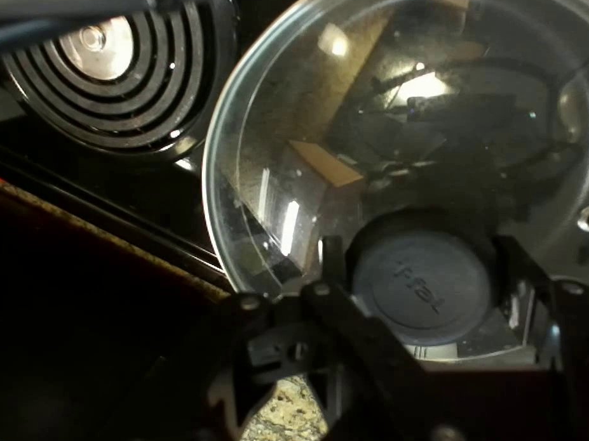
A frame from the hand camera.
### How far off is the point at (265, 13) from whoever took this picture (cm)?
Roughly 28.8cm

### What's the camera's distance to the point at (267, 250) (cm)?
Roughly 20.7cm

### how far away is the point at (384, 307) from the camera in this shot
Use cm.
Roughly 15.2cm

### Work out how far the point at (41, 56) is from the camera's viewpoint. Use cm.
Roughly 33.3cm

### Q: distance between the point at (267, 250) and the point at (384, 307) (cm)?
Roughly 7.0cm

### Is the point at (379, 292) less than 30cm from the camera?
Yes

